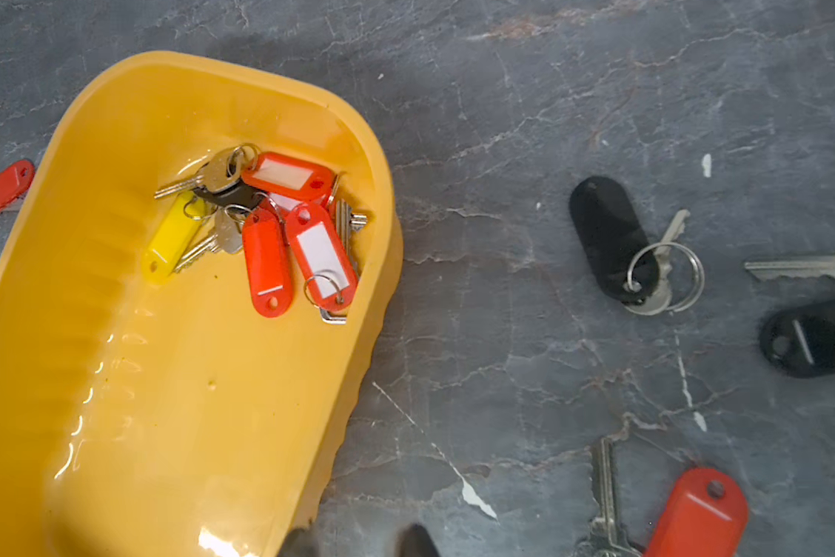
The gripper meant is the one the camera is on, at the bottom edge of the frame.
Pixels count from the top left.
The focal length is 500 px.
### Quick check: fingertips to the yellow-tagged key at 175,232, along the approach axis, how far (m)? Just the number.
0.174

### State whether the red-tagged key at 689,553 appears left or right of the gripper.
right

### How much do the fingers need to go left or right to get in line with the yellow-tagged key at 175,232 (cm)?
9.6 left

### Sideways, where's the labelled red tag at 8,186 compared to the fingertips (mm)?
225 left

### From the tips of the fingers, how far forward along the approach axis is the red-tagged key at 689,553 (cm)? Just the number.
4.7

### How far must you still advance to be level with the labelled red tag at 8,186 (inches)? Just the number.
9.4

